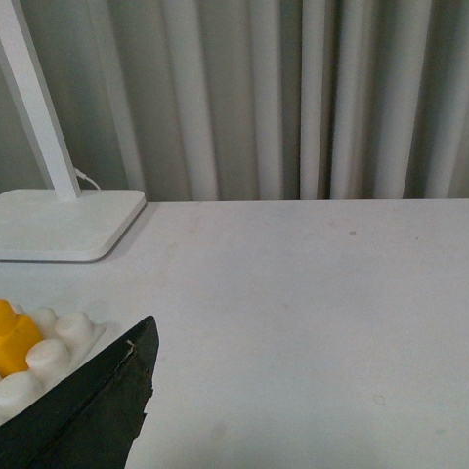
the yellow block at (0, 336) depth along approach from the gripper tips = 5.0 in
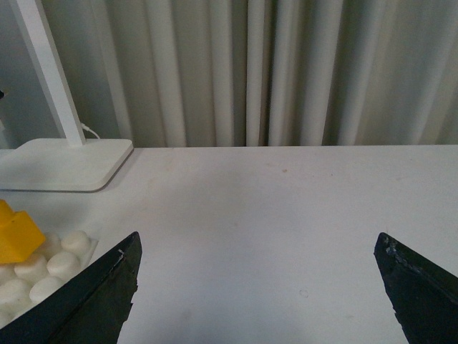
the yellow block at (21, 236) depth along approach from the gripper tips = 4.9 in
